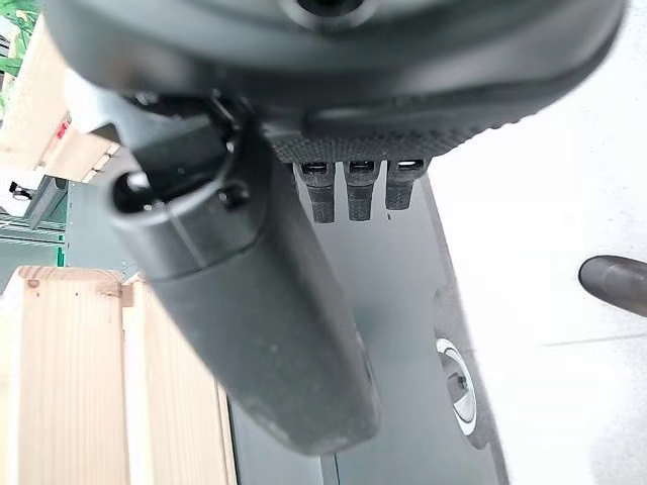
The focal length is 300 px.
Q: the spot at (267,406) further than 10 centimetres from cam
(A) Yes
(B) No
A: B
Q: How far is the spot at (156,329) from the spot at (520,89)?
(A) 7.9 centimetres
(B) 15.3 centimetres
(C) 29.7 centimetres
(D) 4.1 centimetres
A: C
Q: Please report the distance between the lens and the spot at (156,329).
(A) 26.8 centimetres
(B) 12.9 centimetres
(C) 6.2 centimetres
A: A
